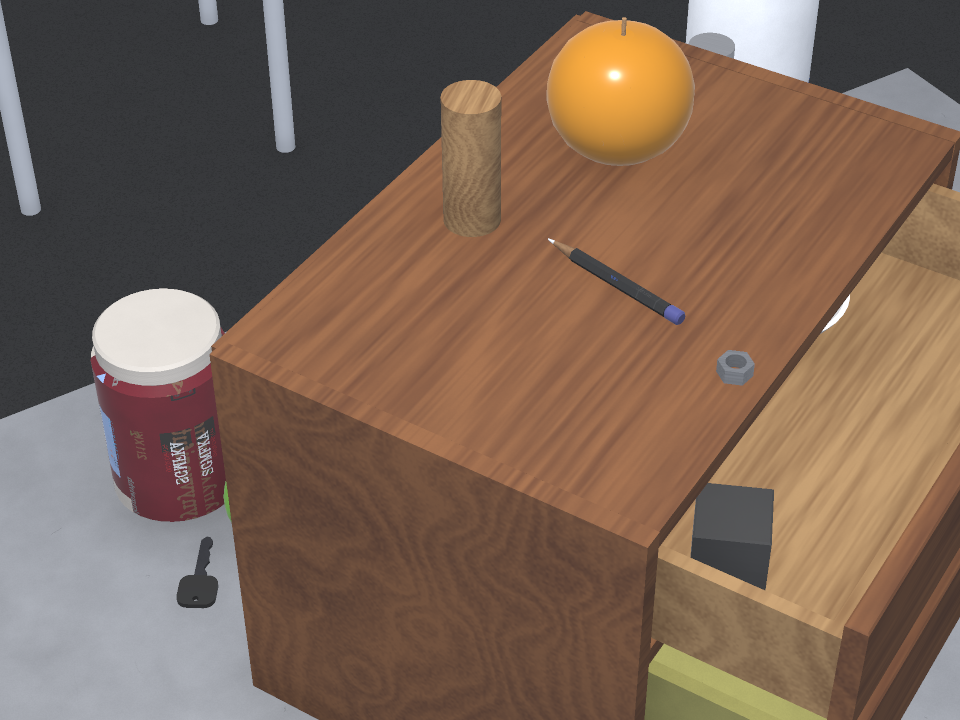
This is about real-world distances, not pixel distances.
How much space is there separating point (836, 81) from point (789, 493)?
2051 millimetres

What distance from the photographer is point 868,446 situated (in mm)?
1040

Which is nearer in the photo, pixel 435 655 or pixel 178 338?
pixel 435 655

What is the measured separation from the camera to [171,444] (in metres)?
1.199

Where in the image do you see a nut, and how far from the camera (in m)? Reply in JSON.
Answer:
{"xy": [738, 362], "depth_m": 0.965}

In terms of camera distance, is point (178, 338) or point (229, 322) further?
point (229, 322)

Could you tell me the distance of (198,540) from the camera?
1.240 m

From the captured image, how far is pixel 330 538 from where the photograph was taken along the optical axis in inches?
39.92

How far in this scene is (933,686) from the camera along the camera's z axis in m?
1.149

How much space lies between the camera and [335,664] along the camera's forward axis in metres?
1.086

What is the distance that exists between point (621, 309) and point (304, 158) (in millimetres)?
1872

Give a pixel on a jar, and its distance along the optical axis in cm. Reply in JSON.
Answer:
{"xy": [160, 403], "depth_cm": 117.5}

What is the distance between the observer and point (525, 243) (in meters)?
1.043

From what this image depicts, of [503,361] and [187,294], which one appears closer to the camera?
[503,361]

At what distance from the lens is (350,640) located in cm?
106.2

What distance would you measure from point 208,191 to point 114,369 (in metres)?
1.624

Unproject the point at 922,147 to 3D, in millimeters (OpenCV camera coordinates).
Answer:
(253, -122, 1107)

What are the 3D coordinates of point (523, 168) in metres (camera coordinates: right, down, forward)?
(0.025, -0.108, 1.093)

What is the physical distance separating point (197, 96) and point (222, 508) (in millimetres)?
1776
